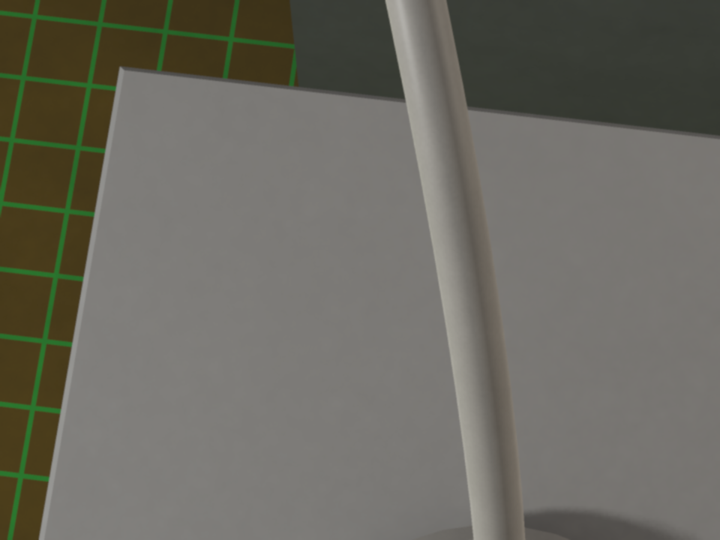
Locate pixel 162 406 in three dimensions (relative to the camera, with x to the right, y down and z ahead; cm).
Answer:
(-6.2, 4.3, 75.0)

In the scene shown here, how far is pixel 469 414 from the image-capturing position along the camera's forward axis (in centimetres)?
49.3

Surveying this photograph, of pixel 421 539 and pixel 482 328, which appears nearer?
pixel 482 328

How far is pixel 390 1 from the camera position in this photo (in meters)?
0.46

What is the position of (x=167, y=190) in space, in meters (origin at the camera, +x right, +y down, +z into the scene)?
(-0.062, -0.026, 0.771)

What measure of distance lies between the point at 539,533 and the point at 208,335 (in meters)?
0.12

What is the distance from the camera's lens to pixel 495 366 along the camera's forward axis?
0.48 m

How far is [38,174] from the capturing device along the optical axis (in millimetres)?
1654

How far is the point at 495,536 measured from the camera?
52.3 centimetres

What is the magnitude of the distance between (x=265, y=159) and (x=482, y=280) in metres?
0.31

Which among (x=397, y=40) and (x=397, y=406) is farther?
(x=397, y=406)

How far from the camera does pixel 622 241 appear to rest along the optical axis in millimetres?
764

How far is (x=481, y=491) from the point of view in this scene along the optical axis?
0.51 meters

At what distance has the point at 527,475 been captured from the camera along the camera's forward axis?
0.74 m

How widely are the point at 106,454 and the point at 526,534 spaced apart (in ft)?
0.44

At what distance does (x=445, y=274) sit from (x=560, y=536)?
0.27m

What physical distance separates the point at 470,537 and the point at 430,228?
264 millimetres

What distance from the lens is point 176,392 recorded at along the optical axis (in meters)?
0.75

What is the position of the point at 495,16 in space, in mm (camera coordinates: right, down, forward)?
(82, -152, 1439)

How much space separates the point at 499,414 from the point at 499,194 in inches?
11.10
